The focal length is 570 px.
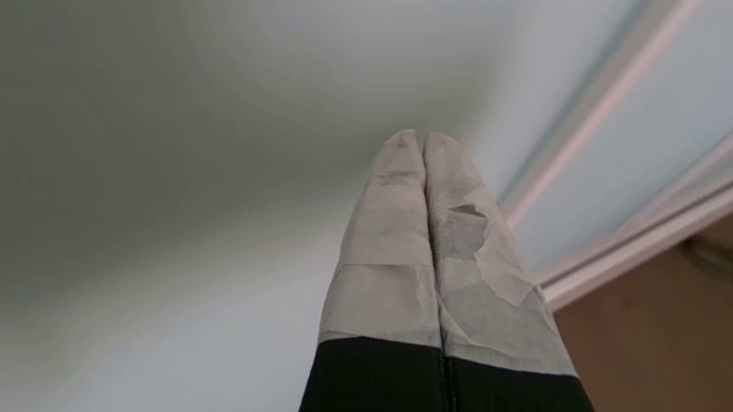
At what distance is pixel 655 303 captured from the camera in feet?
2.826

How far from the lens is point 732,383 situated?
0.825 meters

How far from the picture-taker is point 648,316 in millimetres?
855

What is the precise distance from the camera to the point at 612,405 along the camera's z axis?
79.4 cm

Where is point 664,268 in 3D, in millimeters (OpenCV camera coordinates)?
(451, 94, 876)

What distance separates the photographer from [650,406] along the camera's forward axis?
31.73 inches

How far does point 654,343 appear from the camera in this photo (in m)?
0.842

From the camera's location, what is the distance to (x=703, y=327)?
0.851 meters

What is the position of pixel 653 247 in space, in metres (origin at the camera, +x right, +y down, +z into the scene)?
(0.412, 0.060, 0.828)

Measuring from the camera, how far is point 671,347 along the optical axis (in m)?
0.841
